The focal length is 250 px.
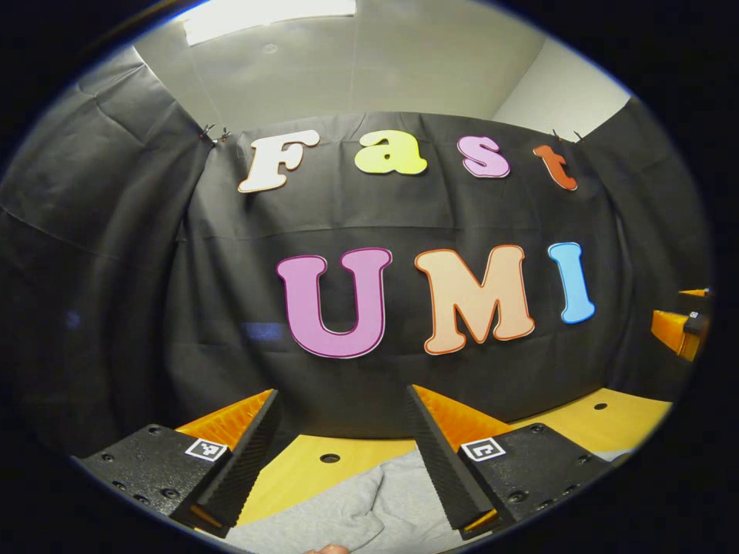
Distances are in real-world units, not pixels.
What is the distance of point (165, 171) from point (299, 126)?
0.61 metres

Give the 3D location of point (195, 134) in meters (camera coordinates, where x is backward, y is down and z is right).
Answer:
(-0.671, -0.697, -0.705)

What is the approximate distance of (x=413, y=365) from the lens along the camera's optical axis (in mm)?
627

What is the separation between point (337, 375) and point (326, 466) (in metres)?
0.30

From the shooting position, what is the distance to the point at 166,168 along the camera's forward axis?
54.5 centimetres

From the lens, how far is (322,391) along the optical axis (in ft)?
2.04

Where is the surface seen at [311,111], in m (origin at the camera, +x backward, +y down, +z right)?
(-2.293, -2.284, -0.636)

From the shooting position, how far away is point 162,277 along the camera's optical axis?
58.7cm

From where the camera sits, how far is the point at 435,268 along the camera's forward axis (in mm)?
680

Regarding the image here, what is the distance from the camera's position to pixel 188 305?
0.64m

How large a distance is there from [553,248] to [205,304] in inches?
48.90

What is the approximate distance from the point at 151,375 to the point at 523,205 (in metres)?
1.43

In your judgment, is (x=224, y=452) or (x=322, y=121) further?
(x=322, y=121)

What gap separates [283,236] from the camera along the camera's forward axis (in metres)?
0.71

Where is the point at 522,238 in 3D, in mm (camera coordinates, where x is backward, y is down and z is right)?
(-735, -150, 538)

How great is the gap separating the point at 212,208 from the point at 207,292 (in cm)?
35.4

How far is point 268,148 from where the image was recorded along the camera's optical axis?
0.82m

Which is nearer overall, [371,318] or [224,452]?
[224,452]

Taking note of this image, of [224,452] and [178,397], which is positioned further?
[178,397]

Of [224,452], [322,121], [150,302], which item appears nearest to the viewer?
[224,452]

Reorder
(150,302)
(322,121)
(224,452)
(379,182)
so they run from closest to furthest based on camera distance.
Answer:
(224,452) < (150,302) < (379,182) < (322,121)

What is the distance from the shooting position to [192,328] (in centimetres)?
62.9

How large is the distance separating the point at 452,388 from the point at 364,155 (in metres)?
0.92
